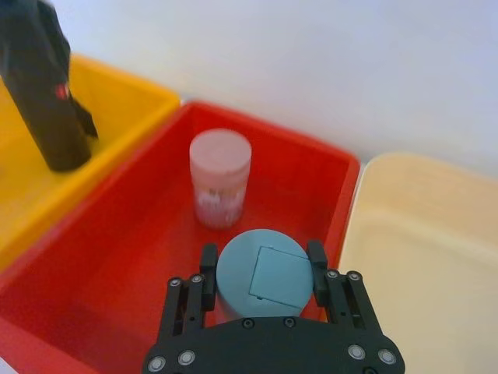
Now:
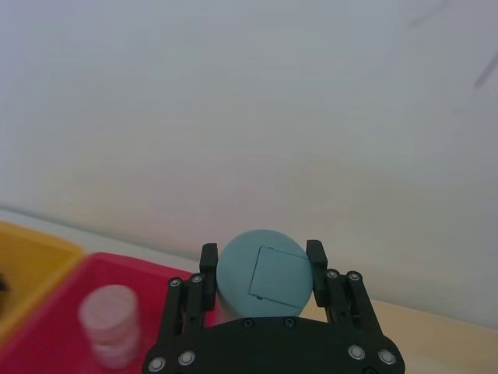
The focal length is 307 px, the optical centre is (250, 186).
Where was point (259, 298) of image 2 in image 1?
moved
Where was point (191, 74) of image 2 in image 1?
out of view
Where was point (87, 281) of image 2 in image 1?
[184, 132]
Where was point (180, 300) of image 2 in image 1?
on the gripper
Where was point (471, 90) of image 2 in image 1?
out of view
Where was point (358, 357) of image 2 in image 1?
on the gripper
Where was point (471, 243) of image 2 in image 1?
out of view
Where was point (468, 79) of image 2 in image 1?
out of view
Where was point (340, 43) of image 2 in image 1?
out of view
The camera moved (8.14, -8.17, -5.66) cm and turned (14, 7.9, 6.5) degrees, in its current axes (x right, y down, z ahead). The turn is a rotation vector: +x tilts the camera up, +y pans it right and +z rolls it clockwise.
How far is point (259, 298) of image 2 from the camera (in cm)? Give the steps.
Same point in image 1: it moved, so can't triangulate
Depth: about 14.0 cm
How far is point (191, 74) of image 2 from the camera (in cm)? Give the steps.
Same point in image 1: out of view, so can't triangulate
Depth: about 32.6 cm
